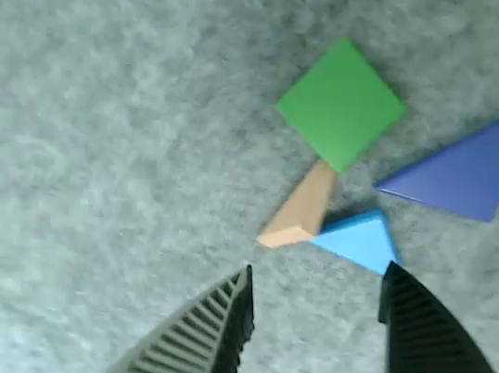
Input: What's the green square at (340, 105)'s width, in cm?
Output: approximately 3 cm
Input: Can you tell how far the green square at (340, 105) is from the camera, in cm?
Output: approximately 16 cm
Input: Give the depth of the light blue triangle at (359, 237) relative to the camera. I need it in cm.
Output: approximately 18 cm
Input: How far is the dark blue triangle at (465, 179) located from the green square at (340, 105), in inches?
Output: approximately 2 in
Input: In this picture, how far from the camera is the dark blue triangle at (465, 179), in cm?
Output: approximately 17 cm
